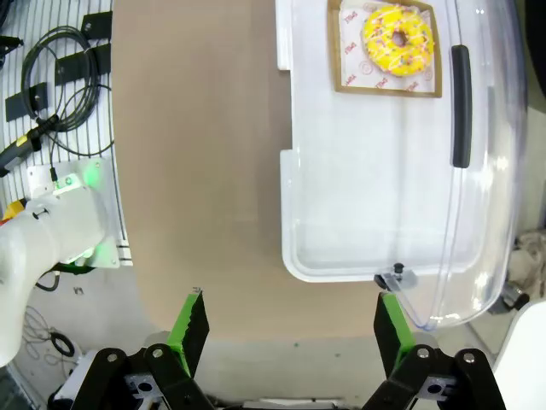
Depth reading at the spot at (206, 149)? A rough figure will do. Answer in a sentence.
The estimated depth of the spot at (206, 149) from the camera is 41 centimetres.
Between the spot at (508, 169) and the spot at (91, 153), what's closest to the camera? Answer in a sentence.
The nearer to the camera, of the spot at (508, 169) and the spot at (91, 153), is the spot at (508, 169).
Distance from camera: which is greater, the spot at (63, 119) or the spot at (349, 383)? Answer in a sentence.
Between the spot at (63, 119) and the spot at (349, 383), the more distant from the lens is the spot at (349, 383).
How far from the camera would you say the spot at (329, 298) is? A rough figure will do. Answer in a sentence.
The distance between the lens and the spot at (329, 298) is 47 centimetres.
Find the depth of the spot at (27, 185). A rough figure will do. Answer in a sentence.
From the lens, the spot at (27, 185) is about 58 centimetres away.
